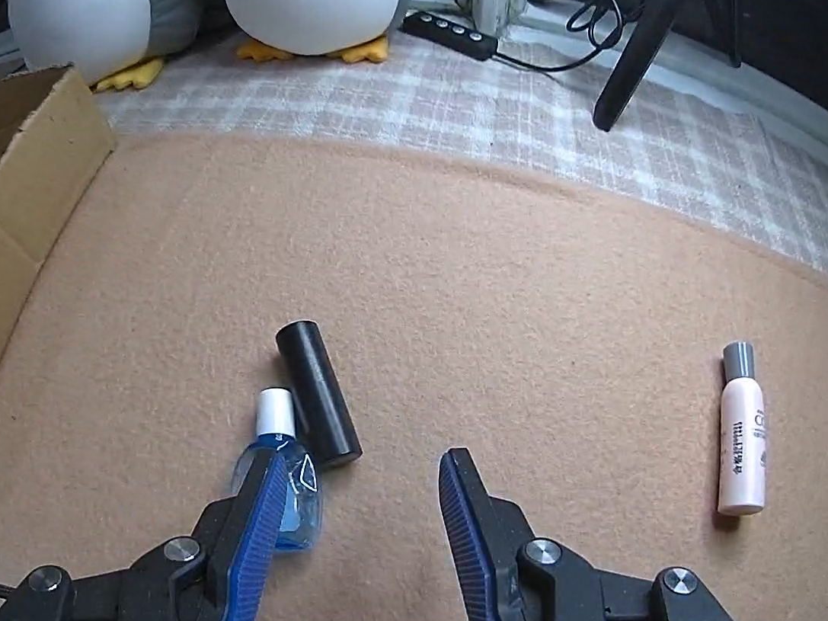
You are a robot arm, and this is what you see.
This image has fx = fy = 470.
Prompt: How far is the small blue bottle located at (299, 507) from where the picture was taken?
Response: 0.143 meters.

Prompt: Give your best guess for how wide the black cylinder located at (318, 394) is.
Response: 0.017 meters.

Prompt: Which of the tripod leg located at (641, 47) and the pink bottle located at (742, 428) is the camera farther from?
Response: The tripod leg.

Prompt: Is the black cylinder located at (318, 394) or is the power strip located at (451, 36) the farther one from the camera?
Response: The power strip.

Prompt: Need to know how long the black cylinder located at (318, 394) is before moving on.
Response: 0.054 meters.

